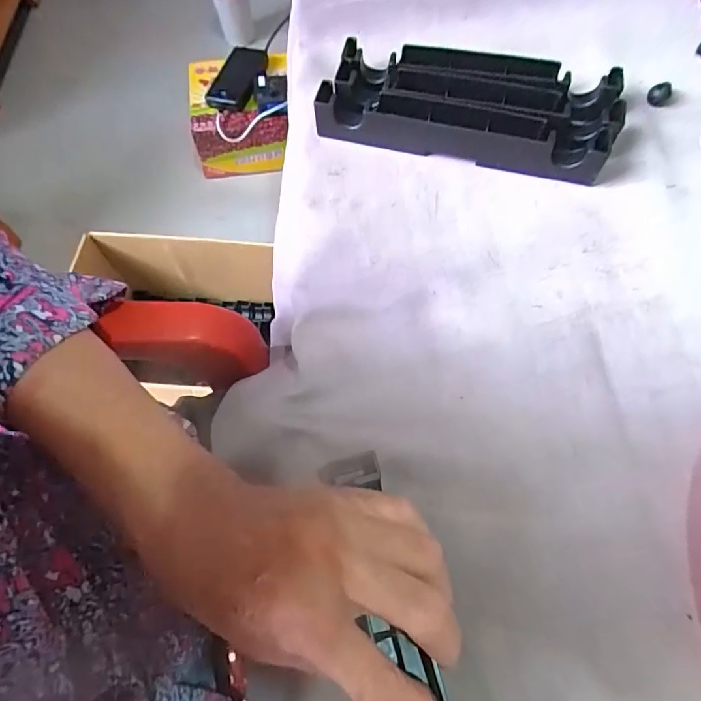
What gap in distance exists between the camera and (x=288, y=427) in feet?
0.891

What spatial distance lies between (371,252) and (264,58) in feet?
3.036

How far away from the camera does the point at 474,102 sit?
345 millimetres

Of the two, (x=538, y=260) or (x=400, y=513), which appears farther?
(x=538, y=260)

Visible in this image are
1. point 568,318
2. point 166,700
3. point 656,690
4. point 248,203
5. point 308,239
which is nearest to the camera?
point 656,690

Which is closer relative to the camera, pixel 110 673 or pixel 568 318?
pixel 110 673

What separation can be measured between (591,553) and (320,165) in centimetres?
29.3

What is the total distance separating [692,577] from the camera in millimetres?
237

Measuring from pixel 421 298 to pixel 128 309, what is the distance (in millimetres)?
192

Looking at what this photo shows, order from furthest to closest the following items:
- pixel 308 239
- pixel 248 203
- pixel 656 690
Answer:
pixel 248 203 > pixel 308 239 > pixel 656 690

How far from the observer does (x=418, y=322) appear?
29.5 centimetres

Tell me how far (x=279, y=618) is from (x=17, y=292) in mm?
210

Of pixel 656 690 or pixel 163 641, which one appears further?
pixel 163 641

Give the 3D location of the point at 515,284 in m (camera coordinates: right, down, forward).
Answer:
(0.102, -0.041, 0.309)

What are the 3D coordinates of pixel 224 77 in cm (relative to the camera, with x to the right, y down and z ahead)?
(-25.3, -54.7, 100.0)

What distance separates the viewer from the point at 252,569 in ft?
0.627

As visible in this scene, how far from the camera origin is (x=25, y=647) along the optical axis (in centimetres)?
18.8

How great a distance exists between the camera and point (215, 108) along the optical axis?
975mm

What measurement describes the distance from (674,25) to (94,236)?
2.433 ft

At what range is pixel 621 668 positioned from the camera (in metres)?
0.216

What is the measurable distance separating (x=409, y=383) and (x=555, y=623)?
0.133 m

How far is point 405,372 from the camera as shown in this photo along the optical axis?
28.3 centimetres

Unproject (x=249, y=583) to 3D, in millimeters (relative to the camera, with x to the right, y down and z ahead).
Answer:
(-38, 88, 189)
